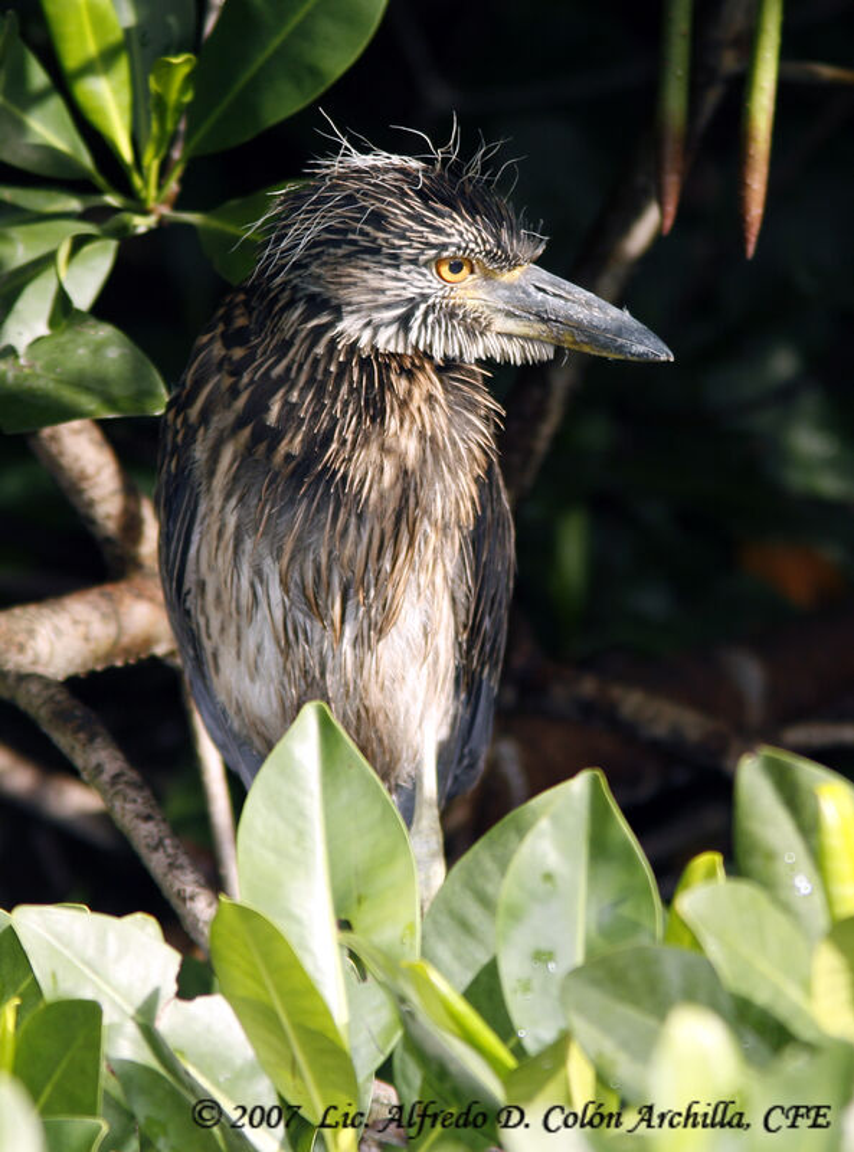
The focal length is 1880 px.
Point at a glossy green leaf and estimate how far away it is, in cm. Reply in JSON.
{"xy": [327, 851], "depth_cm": 59.3}
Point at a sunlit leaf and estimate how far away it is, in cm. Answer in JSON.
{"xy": [571, 903], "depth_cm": 57.4}
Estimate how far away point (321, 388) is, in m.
0.798
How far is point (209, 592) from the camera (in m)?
0.854
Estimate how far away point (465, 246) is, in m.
0.786
